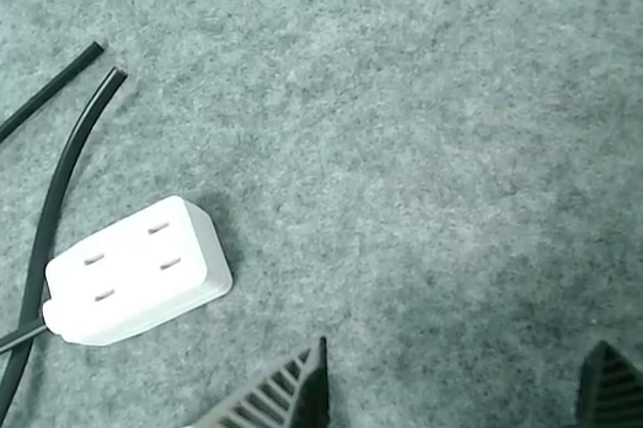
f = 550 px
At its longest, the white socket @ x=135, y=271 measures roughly 5.7cm.
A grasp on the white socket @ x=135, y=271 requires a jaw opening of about 3.3cm.
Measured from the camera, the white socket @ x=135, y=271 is 16.1cm away.
